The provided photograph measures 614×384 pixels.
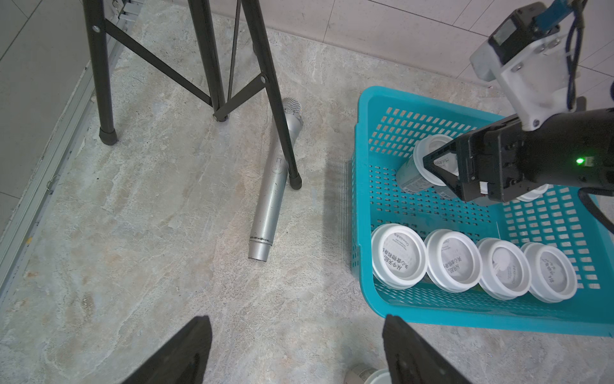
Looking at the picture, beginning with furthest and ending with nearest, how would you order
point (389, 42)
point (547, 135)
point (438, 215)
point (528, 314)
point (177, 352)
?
point (389, 42) → point (438, 215) → point (528, 314) → point (547, 135) → point (177, 352)

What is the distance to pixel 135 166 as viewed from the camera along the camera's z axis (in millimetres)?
297

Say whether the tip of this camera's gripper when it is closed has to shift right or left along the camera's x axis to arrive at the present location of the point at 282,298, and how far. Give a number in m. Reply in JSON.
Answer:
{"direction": "left", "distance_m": 0.022}

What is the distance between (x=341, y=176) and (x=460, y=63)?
0.394 meters

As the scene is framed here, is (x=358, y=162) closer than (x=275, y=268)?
Yes

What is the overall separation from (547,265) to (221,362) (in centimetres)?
42.6

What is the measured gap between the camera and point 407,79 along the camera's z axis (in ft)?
1.471

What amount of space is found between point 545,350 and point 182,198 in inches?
22.92

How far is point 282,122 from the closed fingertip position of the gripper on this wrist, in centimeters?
19.3

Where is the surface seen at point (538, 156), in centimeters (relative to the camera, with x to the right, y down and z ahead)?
(22.3, -3.8, 20.0)

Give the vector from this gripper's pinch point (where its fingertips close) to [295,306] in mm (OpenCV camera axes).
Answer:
(-4, 80, 186)

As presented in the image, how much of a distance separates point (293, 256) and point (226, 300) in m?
0.099

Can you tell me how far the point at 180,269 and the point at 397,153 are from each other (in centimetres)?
36.0

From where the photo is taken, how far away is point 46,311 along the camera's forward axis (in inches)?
9.19

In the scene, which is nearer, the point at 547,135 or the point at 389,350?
the point at 389,350

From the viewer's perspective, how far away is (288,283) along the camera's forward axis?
28.8 centimetres

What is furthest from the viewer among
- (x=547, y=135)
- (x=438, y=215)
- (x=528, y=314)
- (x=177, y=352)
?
(x=438, y=215)

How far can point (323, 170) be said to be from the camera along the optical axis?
0.350 metres

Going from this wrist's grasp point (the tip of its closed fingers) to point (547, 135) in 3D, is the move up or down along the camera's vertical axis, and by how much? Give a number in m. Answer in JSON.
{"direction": "up", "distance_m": 0.104}

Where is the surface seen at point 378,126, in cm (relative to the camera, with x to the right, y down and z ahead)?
(11.6, -10.1, 31.7)

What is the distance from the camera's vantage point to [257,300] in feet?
0.903

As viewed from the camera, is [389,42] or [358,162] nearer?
[358,162]

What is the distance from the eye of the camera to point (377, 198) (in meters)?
0.351

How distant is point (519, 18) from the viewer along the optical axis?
0.176 meters

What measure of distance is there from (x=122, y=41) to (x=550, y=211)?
582 mm

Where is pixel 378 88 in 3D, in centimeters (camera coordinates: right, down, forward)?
(10.5, -13.7, 28.2)

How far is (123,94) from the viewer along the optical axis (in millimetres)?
324
